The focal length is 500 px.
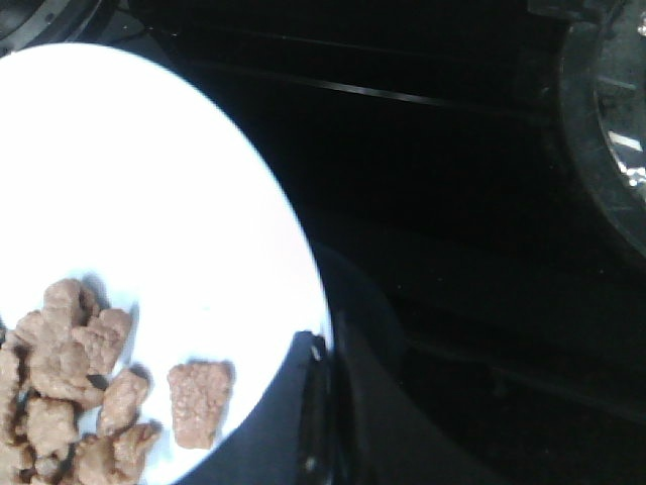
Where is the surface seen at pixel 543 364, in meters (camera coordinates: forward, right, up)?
(0.181, 0.081, -0.048)

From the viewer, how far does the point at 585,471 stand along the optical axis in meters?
0.17

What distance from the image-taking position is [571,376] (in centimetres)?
17.8

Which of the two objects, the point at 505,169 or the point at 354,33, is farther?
the point at 354,33

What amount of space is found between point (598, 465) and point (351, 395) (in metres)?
0.13

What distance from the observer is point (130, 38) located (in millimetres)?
283

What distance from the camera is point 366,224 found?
21.2 centimetres

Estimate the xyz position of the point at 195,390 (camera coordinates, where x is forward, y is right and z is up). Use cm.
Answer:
(13.8, -3.4, -4.4)

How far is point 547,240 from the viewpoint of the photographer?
7.62 inches

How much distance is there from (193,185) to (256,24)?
15.6cm

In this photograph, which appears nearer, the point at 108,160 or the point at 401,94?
the point at 108,160

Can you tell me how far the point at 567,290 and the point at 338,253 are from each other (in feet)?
0.29

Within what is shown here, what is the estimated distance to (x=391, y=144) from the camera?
22.0 centimetres

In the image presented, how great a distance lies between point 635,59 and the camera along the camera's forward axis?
7.78 inches

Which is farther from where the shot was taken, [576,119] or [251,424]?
[576,119]

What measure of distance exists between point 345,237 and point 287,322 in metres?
0.09

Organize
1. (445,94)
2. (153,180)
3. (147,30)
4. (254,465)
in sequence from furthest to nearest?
(147,30), (445,94), (153,180), (254,465)

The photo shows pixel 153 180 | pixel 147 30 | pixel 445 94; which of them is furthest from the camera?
pixel 147 30

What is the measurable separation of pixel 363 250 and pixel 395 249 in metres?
0.01

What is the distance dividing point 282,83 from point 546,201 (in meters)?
0.13

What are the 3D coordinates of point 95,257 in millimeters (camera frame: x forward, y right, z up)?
(159, -71, -8)

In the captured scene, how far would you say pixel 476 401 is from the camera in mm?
183

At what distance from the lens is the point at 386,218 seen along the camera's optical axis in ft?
0.69
